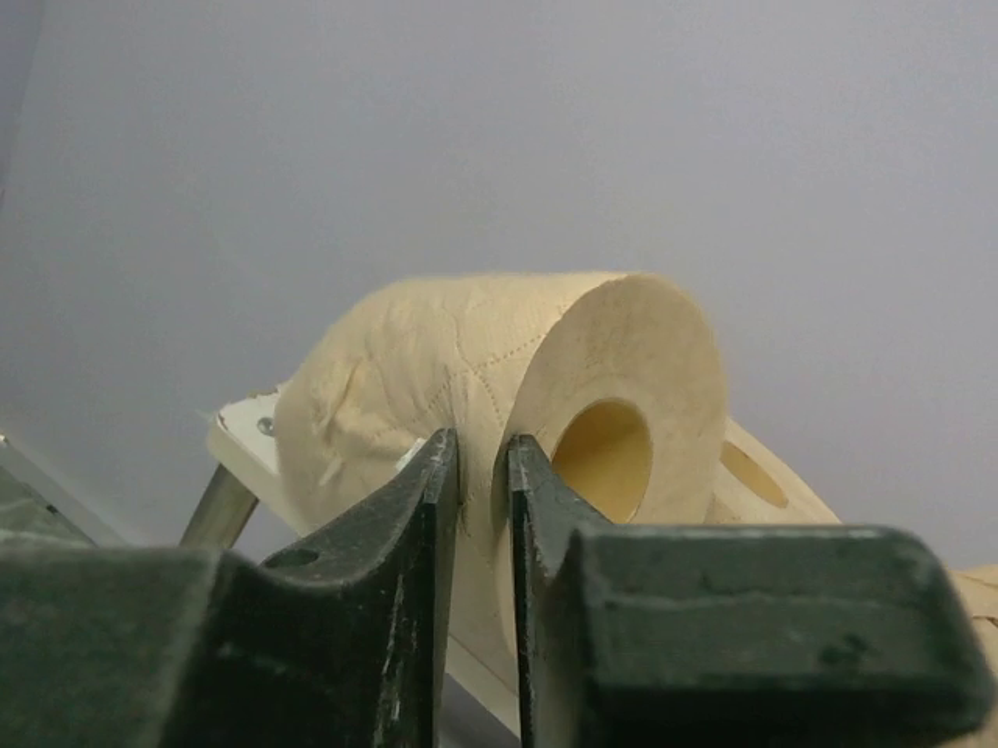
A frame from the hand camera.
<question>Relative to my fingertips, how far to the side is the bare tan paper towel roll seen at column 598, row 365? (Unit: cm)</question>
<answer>Right by 2.6 cm</answer>
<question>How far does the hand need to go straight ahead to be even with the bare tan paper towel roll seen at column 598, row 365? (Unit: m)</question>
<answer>0.021 m</answer>
